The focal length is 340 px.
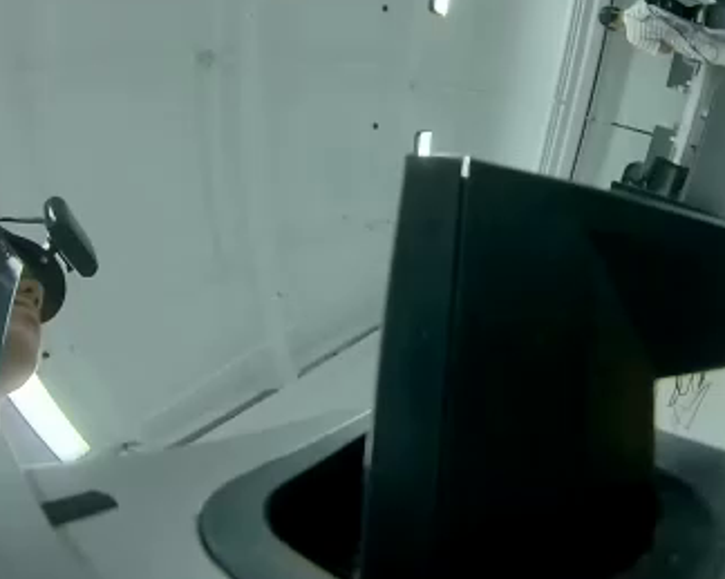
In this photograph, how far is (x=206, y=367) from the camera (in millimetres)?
2983

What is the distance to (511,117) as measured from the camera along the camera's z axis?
10.896 ft

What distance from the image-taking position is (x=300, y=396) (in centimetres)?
353.2

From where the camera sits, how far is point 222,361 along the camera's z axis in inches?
121.08

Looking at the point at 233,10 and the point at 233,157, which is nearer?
the point at 233,10

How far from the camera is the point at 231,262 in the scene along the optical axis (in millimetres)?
2742

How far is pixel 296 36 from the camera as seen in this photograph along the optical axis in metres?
2.129

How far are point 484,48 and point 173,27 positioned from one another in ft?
10.486

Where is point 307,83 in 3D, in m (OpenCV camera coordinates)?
(-0.494, -1.568, 2.400)

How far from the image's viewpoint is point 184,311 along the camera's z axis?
2.616m

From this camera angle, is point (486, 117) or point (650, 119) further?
point (486, 117)

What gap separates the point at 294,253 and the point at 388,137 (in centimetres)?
147.9

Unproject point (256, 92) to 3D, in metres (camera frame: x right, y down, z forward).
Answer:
(-0.796, -1.323, 2.155)

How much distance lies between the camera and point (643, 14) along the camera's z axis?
4.635ft

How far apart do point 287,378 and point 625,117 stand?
4.637 meters

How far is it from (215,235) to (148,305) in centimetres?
68.8

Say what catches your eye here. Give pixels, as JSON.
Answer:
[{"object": "telephone", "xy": [515, 399]}]

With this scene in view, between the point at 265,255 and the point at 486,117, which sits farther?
the point at 486,117
